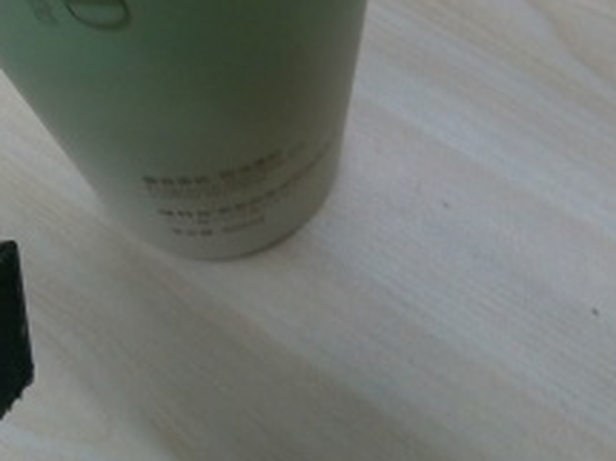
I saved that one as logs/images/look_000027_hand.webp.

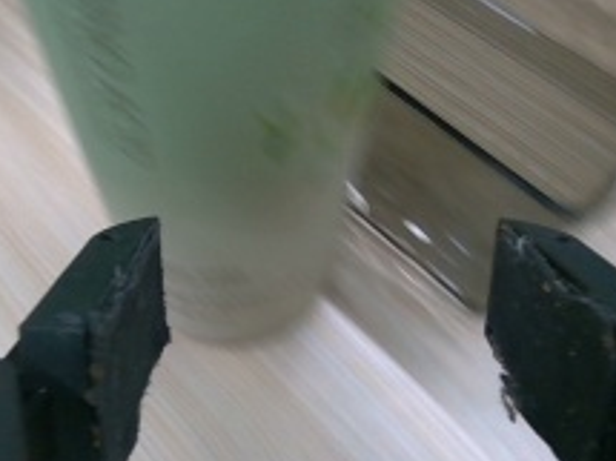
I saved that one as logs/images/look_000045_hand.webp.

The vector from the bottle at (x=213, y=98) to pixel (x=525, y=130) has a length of 8 inches.
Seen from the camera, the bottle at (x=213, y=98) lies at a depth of 5 inches.
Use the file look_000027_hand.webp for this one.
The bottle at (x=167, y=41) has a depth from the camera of 4 inches.
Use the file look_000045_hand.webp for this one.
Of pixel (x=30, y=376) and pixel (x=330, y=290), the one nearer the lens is pixel (x=30, y=376).
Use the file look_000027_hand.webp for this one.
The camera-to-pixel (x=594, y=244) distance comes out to 8 inches.
